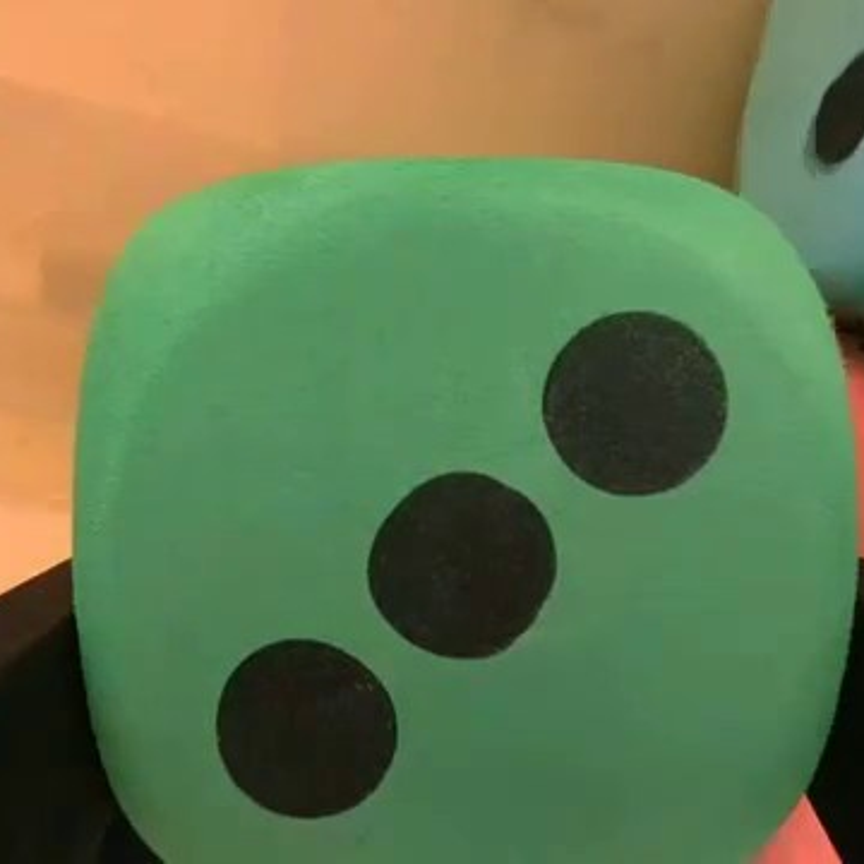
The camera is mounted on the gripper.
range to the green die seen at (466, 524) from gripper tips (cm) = 4.2
